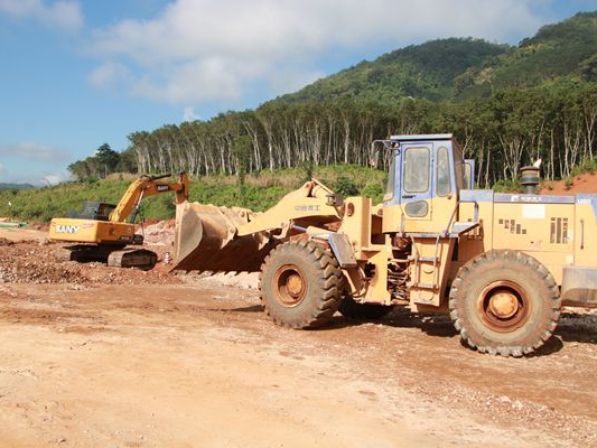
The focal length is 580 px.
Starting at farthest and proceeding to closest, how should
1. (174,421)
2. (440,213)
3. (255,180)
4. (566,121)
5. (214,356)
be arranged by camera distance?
(255,180)
(566,121)
(440,213)
(214,356)
(174,421)

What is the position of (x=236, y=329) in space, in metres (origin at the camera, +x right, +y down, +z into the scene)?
(-0.90, 1.54, 8.39)

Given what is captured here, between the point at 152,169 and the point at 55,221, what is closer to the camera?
the point at 55,221

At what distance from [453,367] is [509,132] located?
3813cm

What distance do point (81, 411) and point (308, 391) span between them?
6.61 ft

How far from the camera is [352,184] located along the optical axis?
139ft

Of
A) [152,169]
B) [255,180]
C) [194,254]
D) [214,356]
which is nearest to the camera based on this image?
[214,356]

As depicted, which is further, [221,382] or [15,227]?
[15,227]

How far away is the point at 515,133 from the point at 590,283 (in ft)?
121

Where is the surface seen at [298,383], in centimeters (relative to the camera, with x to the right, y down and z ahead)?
(0, 156, 565)

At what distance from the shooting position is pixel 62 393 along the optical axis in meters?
4.92

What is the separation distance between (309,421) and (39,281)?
10687 mm

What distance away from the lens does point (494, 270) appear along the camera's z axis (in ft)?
24.1

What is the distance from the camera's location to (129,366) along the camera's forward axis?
591 centimetres

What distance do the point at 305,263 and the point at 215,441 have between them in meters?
4.59

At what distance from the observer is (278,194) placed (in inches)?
1793

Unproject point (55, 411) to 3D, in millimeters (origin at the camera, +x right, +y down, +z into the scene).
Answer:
(-1911, 1475, 4496)

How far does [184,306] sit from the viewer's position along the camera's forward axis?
429 inches

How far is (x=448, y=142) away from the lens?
328 inches

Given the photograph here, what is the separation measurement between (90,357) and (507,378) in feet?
14.8

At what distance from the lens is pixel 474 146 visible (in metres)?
43.9

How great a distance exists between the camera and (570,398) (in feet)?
18.6

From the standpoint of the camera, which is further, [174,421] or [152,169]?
[152,169]
